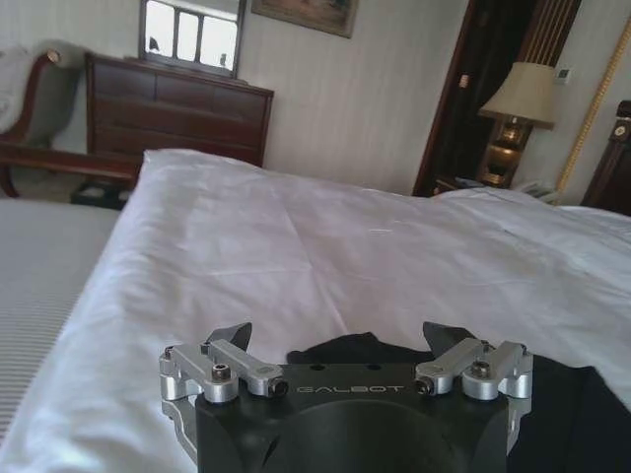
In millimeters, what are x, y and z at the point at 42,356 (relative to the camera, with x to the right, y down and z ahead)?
(-425, 177, 596)

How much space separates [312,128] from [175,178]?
2470mm

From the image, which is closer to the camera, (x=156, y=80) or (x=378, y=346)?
(x=378, y=346)

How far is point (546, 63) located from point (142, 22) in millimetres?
2717

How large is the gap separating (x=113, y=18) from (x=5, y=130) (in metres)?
1.135

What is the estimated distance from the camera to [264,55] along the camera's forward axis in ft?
9.958

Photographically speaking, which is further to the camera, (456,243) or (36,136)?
(36,136)

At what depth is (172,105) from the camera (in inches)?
100.80

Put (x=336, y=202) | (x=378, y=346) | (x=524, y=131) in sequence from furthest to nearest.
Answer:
(x=524, y=131), (x=336, y=202), (x=378, y=346)

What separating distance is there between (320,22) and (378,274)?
115.73 inches

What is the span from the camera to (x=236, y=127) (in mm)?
2723

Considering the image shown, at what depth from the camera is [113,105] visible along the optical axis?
97.21 inches

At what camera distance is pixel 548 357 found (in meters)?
0.569

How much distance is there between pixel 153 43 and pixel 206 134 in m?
0.798

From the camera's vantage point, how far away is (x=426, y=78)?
3438mm

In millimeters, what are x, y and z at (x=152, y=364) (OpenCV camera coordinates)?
(-165, 122, 386)

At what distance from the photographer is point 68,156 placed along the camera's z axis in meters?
1.221

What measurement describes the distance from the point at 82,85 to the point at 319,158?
6.135 ft

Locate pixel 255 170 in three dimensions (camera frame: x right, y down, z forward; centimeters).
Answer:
(-20.6, -23.7, 129.9)

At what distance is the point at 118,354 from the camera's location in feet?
1.283

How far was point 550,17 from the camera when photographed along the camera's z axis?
242.9 centimetres

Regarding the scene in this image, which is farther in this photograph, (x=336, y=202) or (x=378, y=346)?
(x=336, y=202)

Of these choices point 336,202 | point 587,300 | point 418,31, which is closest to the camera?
point 587,300
